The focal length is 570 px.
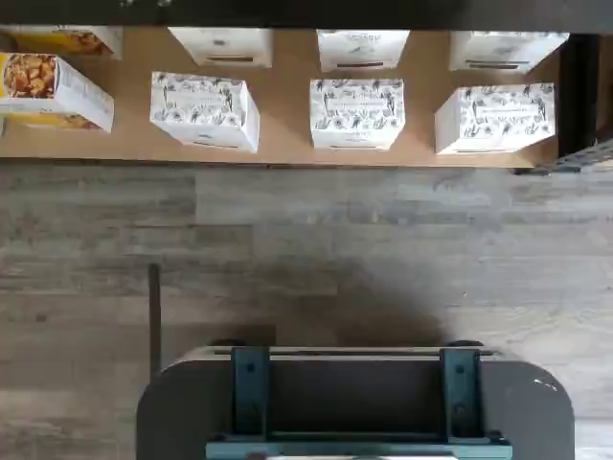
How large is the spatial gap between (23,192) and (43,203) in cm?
4.1

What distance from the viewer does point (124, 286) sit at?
3.293 ft

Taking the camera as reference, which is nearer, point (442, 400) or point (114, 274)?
point (442, 400)

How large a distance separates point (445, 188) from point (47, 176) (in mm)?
688

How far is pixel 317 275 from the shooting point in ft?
3.253

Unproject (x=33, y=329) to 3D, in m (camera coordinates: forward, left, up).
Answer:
(1.011, 0.489, -0.154)

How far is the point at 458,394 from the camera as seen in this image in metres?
0.645

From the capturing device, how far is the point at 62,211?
100.7 centimetres

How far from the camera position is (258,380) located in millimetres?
634

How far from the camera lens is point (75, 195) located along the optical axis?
1.006m

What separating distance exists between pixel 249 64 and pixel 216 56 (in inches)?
2.14

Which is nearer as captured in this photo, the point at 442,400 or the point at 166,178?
the point at 442,400

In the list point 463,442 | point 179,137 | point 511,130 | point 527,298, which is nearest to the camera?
point 463,442

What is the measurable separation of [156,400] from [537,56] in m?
0.703

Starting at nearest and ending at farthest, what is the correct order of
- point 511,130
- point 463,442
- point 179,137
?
point 463,442, point 511,130, point 179,137

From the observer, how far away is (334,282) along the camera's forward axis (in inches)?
38.99

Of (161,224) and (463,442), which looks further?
(161,224)

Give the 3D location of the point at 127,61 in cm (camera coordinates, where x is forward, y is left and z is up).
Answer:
(93.4, 30.0, 28.7)

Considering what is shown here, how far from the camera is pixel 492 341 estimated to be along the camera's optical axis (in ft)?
3.223

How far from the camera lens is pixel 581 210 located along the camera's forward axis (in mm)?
976

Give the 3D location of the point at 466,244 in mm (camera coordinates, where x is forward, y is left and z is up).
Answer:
(982, -259, -7)

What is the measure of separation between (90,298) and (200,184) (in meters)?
0.274

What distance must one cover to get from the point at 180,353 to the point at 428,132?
1.829 feet
